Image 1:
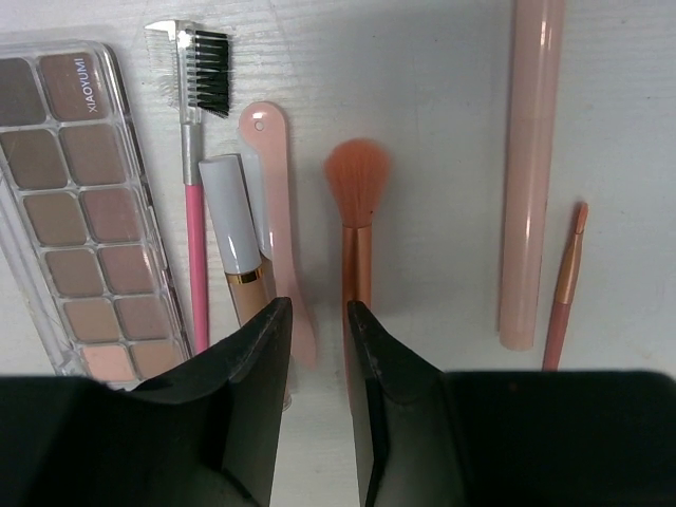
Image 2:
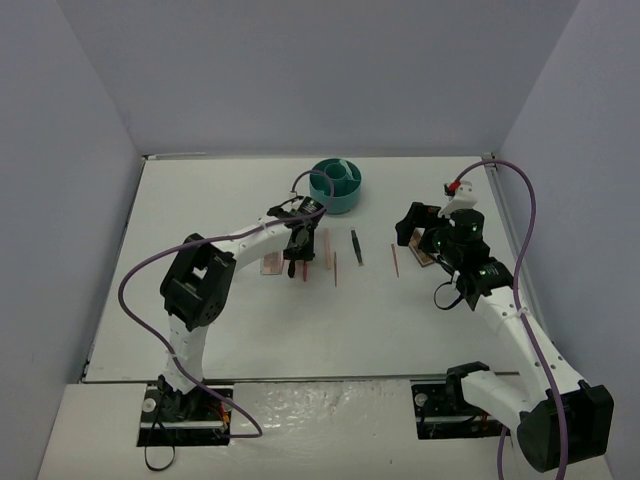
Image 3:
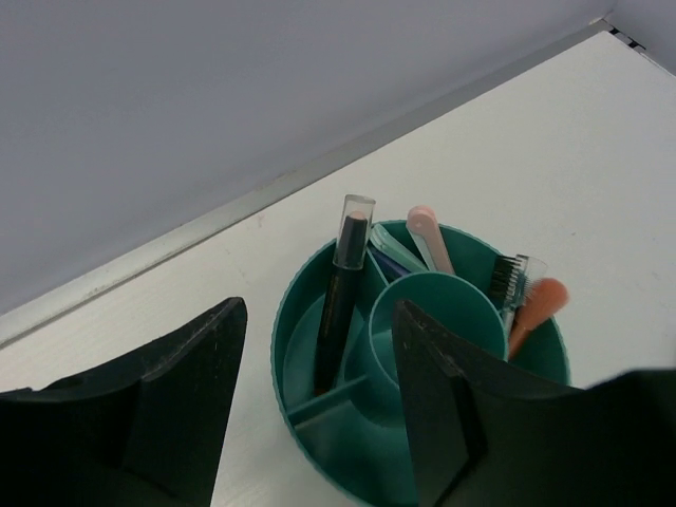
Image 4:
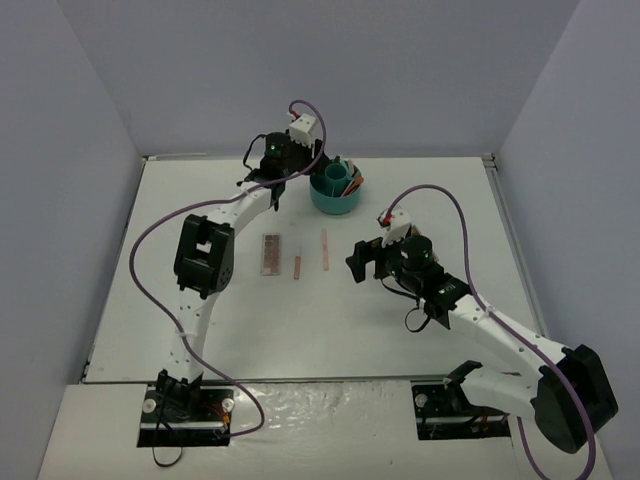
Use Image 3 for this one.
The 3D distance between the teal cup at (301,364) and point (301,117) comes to 0.199 m.
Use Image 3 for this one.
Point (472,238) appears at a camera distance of 0.232 m.
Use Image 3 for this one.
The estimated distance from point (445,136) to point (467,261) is 0.197 m.
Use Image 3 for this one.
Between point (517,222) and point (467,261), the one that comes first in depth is point (467,261).
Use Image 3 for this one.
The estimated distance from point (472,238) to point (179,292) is 0.207 m.
